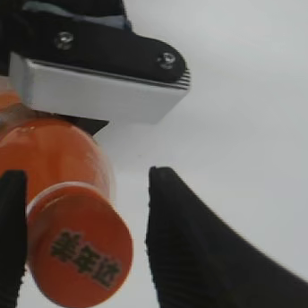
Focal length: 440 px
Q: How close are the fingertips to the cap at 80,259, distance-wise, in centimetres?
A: 1.6 cm.
